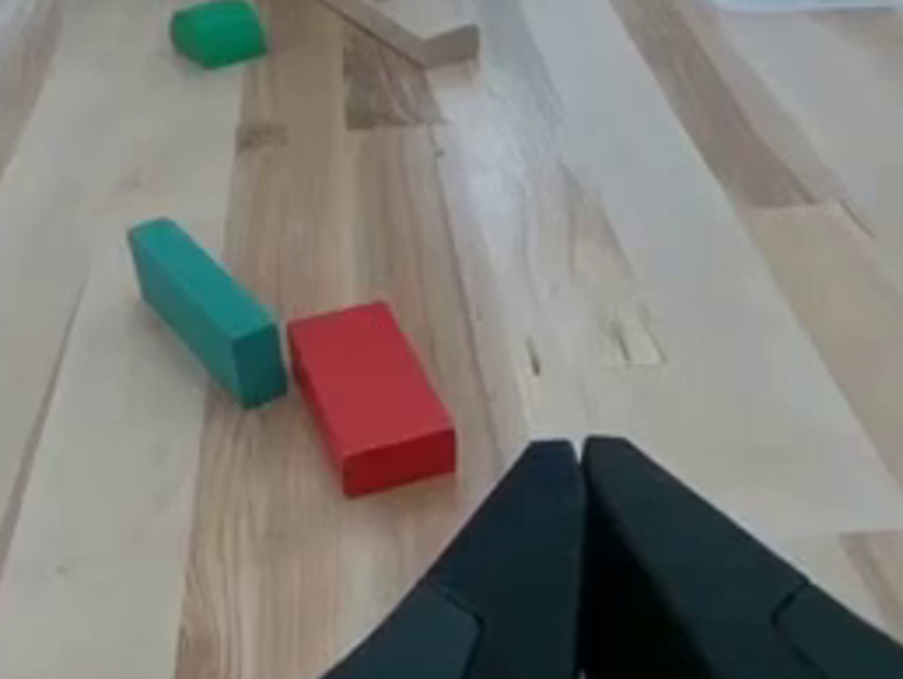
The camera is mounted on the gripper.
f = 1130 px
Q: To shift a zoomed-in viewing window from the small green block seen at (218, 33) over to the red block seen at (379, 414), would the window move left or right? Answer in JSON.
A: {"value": "right"}
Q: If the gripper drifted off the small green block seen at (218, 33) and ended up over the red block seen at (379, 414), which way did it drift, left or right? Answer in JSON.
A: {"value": "right"}
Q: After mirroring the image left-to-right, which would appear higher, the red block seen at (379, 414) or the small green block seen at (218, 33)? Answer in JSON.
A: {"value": "the small green block"}
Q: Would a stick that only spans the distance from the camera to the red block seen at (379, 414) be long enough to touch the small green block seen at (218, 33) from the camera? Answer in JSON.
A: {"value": "no"}
